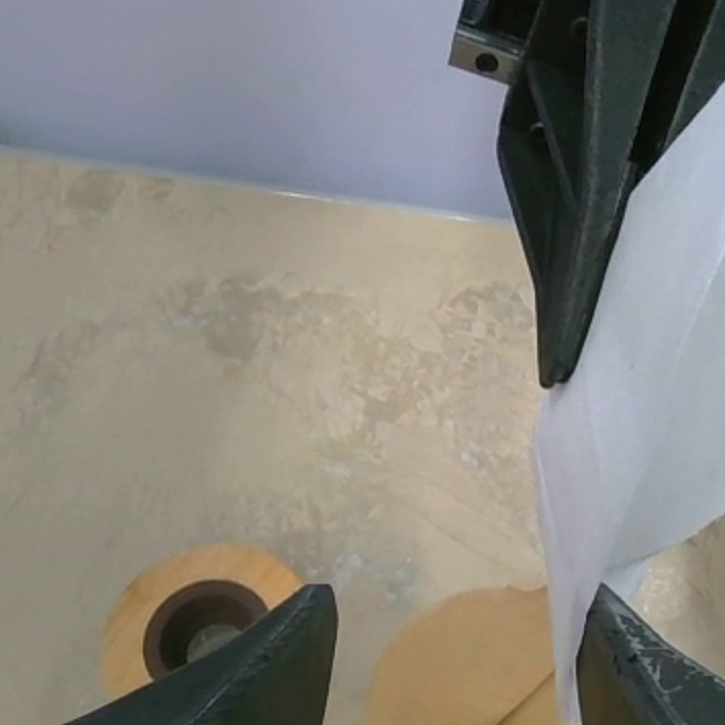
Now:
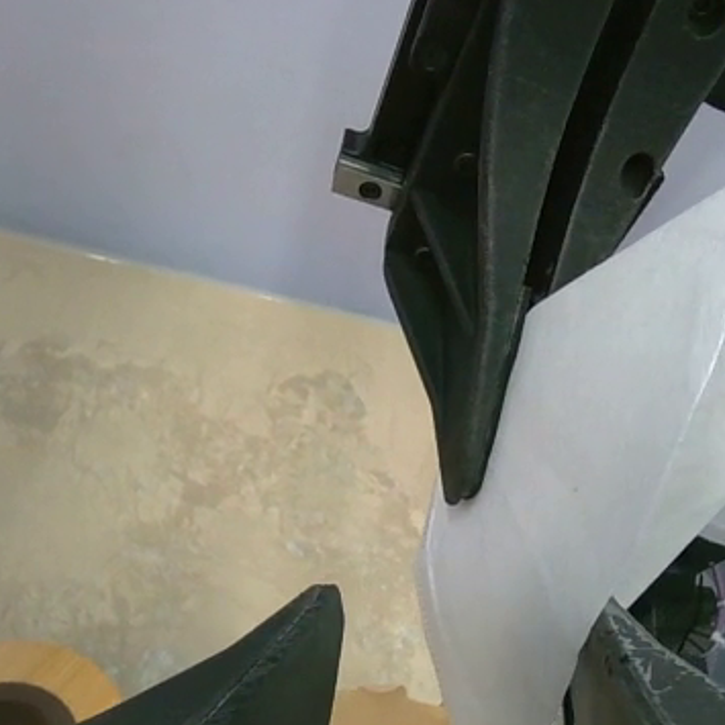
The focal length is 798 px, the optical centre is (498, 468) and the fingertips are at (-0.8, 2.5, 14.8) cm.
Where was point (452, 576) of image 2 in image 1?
[548, 468]
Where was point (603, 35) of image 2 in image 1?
out of view
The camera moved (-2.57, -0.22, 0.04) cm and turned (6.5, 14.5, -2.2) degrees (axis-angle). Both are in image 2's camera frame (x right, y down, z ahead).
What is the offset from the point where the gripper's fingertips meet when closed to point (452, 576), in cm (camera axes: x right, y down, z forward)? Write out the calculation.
In image 1: (548, 468)
Lens distortion: small
Corrected for the turn = (548, 468) rotated by (-6.5, -14.5, 2.2) degrees = (342, 558)
Parallax in x = 342 - 452 = -110 px
Pixels from centre = 342 - 498 = -156 px
Depth = (focal length * move right - pixels from centre * move ahead) / parallax = (798 * (-2.57) - (-156) * 0.04) / (-110) = (-2050.86 - (-6.24)) / (-110) = -2044.62 / (-110) = 18.6 cm
Right of the camera = (x - centre x) * depth / focal length = (452 - 498) * 18.6 / 798 = -1.1 cm
Down from the camera = (y - centre y) * depth / focal length = (576 - 468) * 18.6 / 798 = 2.5 cm
Offset = (right, down, depth) - fingertips = (-1.1, 2.5, 18.6) - (-0.8, 2.5, 14.8) = (-0.3, 0.0, 3.8) cm
Between the fingers? no
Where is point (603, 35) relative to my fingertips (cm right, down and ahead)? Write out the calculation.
In image 1: out of view, so can't triangulate
Depth by eye: about 16.1 cm
Right of the camera = (x - centre x) * depth / focal length = (603 - 498) * 16.1 / 798 = 2.1 cm
Down from the camera = (y - centre y) * depth / focal length = (35 - 468) * 16.1 / 798 = -8.7 cm
Offset = (right, down, depth) - fingertips = (2.1, -8.7, 16.1) - (-0.8, 2.5, 14.8) = (2.9, -11.2, 1.3) cm
Between the fingers? no
